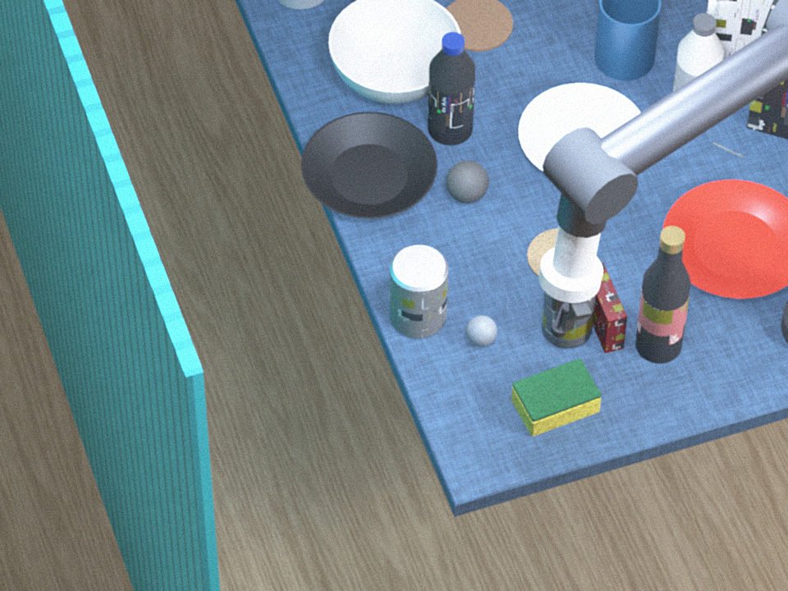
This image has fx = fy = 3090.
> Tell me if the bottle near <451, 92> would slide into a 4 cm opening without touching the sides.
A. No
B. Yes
A
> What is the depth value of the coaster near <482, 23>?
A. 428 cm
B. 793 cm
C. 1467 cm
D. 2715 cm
A
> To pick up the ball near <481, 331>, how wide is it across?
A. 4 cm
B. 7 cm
A
